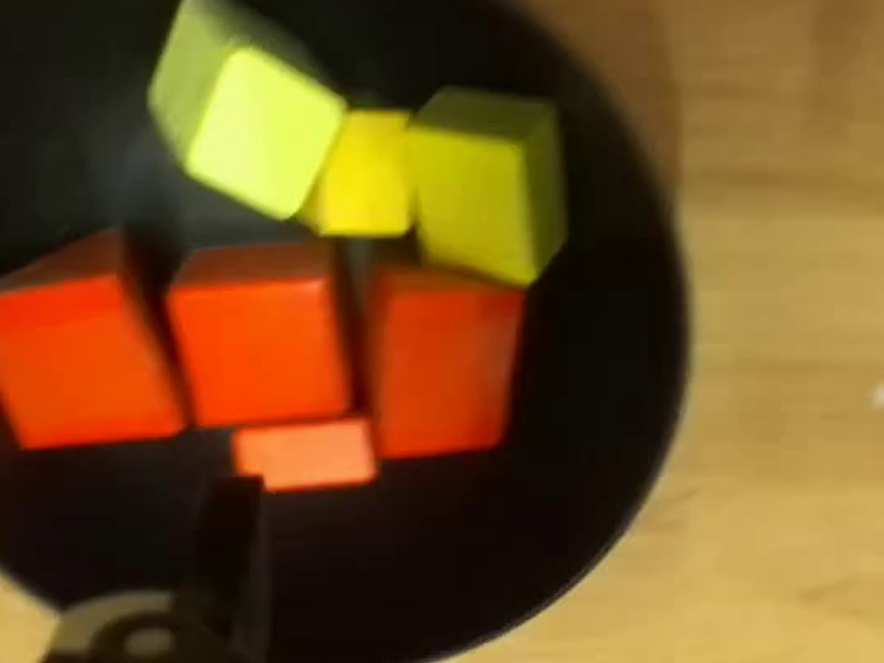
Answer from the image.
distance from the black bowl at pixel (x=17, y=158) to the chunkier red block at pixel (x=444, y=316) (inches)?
Approximately 4.1 in.
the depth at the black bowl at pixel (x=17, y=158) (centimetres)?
27.8 cm or so.
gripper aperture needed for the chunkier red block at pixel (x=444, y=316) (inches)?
1.3 in or so.
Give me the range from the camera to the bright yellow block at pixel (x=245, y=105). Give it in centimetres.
24.2 cm from the camera.
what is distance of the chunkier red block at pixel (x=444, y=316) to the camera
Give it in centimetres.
Close to 27.3 cm.
